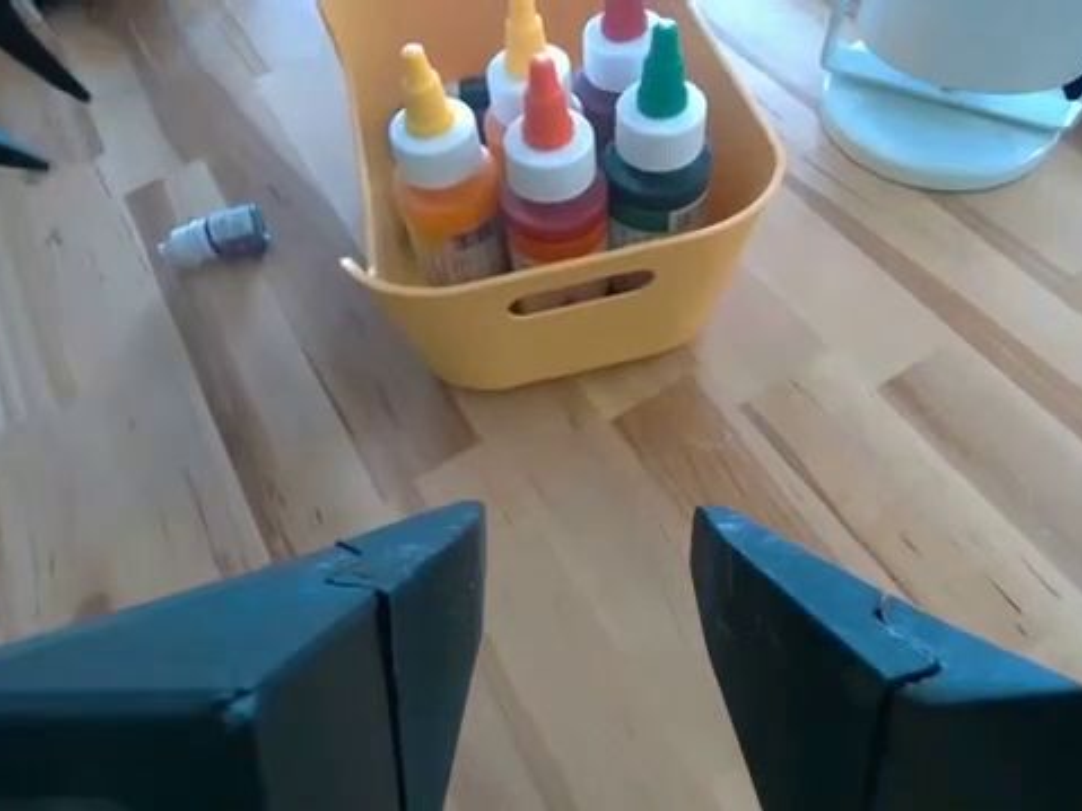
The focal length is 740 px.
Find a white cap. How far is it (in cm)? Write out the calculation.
Pixel: (658, 143)
Opposite edges: (615, 126), (703, 126)
Size in pixels = 703 - 615 = 88 px
Real size ~ 2.6 cm
Depth = focal length * real size / size in pixels = 740 * 2.6 / 88 = 21.9 cm
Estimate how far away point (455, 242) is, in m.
0.249
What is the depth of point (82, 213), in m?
0.373
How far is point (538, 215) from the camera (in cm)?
22.9
